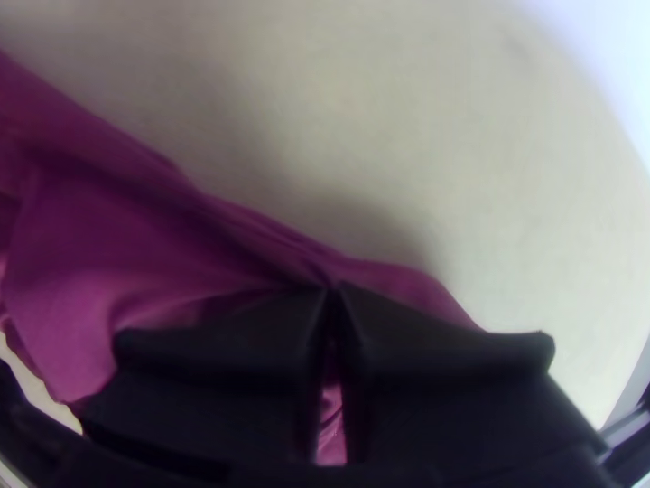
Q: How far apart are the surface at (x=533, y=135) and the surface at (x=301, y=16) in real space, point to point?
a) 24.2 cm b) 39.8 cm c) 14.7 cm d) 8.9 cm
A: c)
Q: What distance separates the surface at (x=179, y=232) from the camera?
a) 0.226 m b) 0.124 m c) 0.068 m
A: b)
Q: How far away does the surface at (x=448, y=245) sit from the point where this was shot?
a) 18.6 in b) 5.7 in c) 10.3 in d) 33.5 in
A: b)
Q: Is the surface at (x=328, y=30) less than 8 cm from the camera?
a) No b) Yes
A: a)
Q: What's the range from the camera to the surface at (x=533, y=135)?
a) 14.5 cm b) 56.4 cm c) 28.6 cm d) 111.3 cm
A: a)
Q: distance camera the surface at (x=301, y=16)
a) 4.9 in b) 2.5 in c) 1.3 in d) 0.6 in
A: a)
